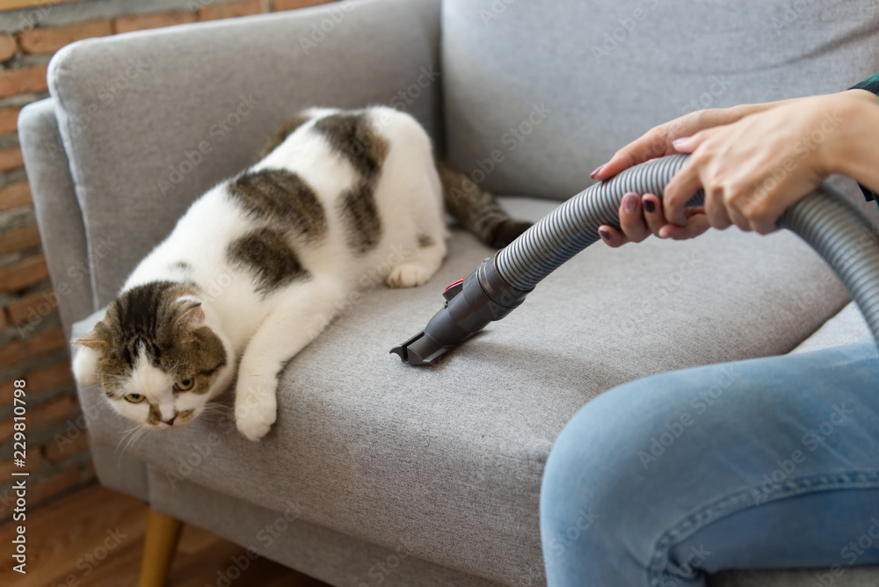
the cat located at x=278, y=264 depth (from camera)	1.147 m.
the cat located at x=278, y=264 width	0.172 m.
